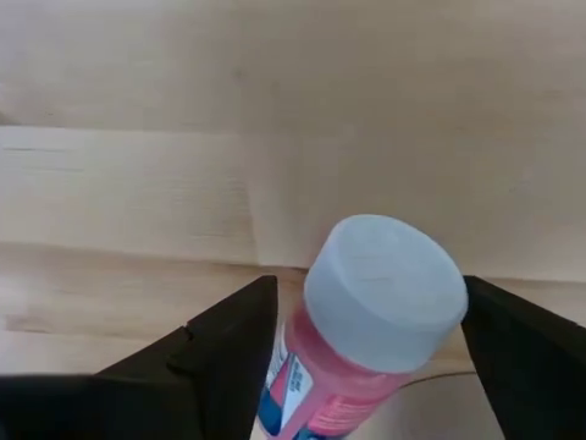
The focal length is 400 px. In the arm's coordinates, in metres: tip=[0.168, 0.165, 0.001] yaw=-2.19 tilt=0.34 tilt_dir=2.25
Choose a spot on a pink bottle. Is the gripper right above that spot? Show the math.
Pink bottle: at (357, 330)
Where the gripper would land: (372, 289)
Gap right in the image ≈ -0.003 m
Gap up in the image ≈ 0.005 m, after correcting for the viewing angle (in raw pixels, the point is below the landing spot)
Image right, in the arm's axes = (cos(yaw), sin(yaw)) = (cos(-2.19), sin(-2.19)) = (-0.580, -0.814)
Image up, in the arm's axes = (-sin(yaw), cos(yaw)) = (0.814, -0.580)
Move = gap right × image right + gap up × image up = -0.003 × (-0.580, -0.814) + 0.005 × (0.814, -0.580) = (0.006, 0.000) m
New position = tip + move = (0.168, 0.165) + (0.006, 0.000) = (0.174, 0.165) m
Length of the move = √(0.006² + 0.000²) = 0.006 m
Lined up (within 0.02 m)? 0.006 < 0.02, so yes
